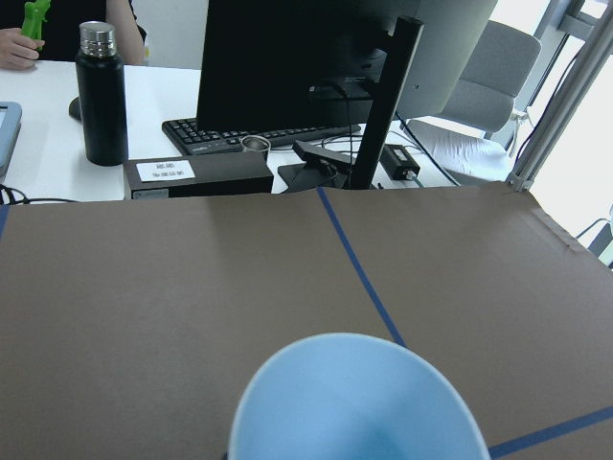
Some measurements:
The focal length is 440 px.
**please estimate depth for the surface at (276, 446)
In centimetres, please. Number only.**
16.9

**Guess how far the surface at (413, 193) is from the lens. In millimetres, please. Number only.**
698

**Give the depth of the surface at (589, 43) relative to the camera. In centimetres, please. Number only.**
64.9

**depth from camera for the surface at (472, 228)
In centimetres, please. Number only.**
65.6

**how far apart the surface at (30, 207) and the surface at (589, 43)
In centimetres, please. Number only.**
79.0

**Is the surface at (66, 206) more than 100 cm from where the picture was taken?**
No.

